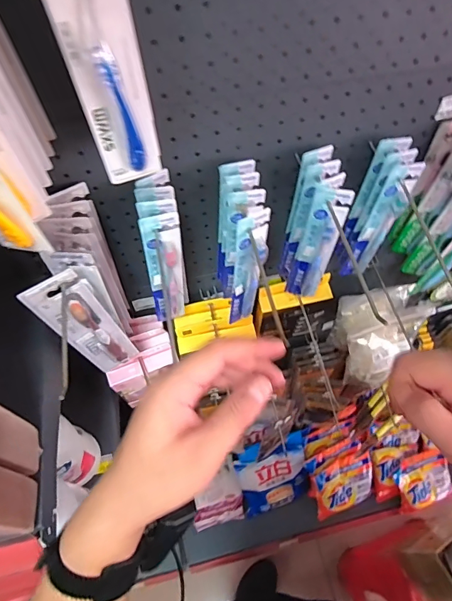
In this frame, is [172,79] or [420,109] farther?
[420,109]

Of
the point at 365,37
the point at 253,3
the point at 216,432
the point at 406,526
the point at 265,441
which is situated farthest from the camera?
the point at 406,526

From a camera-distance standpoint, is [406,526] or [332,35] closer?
[332,35]

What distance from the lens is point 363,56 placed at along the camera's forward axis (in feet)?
1.417

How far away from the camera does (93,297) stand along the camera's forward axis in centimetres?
48.8

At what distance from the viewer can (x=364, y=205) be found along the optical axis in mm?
568

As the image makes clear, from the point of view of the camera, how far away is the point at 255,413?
0.871ft

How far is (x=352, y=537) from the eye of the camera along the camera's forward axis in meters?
1.451

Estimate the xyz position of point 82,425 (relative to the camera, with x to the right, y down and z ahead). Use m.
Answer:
(-0.240, 0.211, 0.697)

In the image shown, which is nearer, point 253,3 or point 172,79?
point 253,3

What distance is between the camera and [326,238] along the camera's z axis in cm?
52.0

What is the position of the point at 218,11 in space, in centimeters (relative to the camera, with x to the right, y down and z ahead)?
(-0.6, -26.2, 37.6)

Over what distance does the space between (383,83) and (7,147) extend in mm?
391

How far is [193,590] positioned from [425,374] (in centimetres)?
129.3

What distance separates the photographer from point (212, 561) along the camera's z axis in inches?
50.70

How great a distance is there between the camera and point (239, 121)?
1.524ft

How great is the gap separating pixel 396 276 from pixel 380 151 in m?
0.311

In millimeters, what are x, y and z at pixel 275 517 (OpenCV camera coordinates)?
(166, 727, 1344)

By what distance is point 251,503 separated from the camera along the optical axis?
1264 millimetres

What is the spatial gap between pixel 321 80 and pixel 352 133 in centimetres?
9.1

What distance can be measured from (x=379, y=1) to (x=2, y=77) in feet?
1.134

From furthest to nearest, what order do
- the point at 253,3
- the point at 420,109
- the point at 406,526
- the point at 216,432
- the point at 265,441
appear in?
the point at 406,526, the point at 265,441, the point at 420,109, the point at 253,3, the point at 216,432

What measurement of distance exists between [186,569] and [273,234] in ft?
3.719
